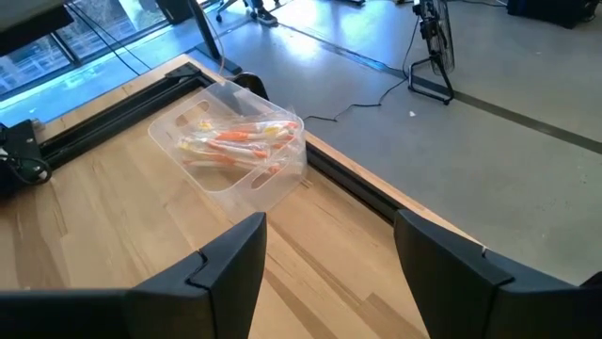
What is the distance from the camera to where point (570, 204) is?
1.200 m

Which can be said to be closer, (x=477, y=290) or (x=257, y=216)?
(x=477, y=290)

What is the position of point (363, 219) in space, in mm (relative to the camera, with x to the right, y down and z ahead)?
(65, 58, 351)

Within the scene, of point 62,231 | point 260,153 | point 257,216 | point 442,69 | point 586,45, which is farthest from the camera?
point 586,45

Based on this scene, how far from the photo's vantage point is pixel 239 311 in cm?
7.5

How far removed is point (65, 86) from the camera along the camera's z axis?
8.989 feet

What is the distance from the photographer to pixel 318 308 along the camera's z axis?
0.296 m

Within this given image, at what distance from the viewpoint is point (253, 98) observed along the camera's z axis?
425 millimetres

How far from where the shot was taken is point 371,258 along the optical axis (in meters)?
0.319

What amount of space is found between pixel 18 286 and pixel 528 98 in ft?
6.797

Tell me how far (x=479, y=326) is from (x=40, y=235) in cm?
55.2

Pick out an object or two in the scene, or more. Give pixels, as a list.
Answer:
- clear bin (235,141)

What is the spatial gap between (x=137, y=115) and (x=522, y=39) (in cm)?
239.0

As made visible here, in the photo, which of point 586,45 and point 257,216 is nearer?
point 257,216

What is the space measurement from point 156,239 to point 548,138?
5.631 ft

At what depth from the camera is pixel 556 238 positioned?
1125 millimetres

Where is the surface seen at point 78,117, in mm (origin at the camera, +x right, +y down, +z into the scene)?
(-476, -109, 626)

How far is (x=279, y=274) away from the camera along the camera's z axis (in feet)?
1.070
